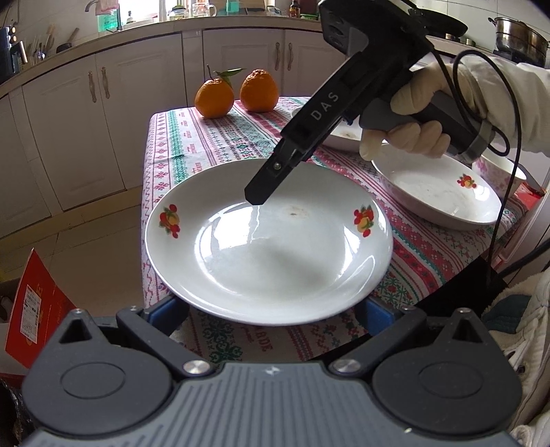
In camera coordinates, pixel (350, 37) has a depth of 157 millimeters.
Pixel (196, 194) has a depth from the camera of 220 millimeters.
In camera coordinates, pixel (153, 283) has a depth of 171 millimeters.
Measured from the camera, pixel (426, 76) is 142 millimeters away.
